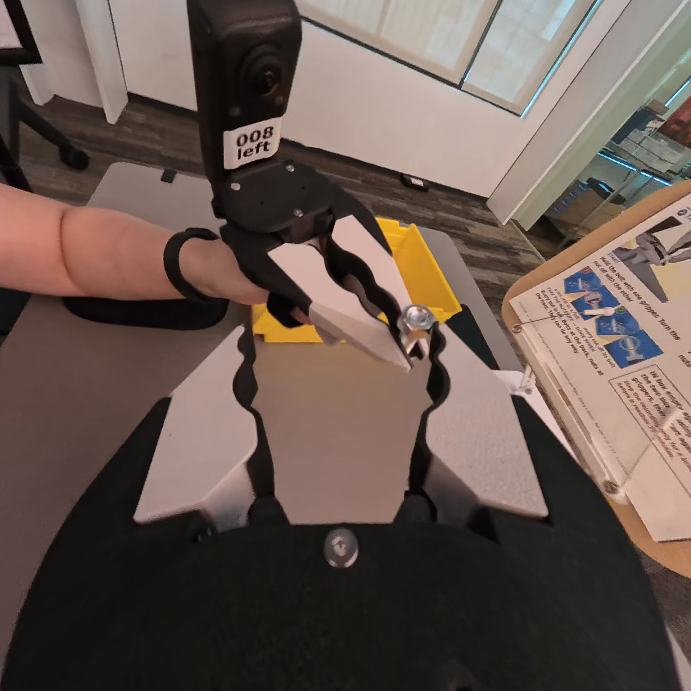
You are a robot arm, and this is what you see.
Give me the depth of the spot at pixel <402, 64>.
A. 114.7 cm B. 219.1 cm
B.
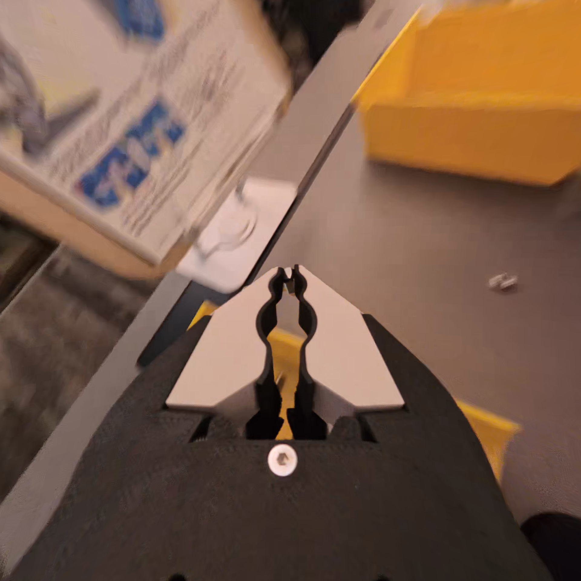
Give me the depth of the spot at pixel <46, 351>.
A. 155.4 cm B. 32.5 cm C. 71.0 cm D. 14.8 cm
A.
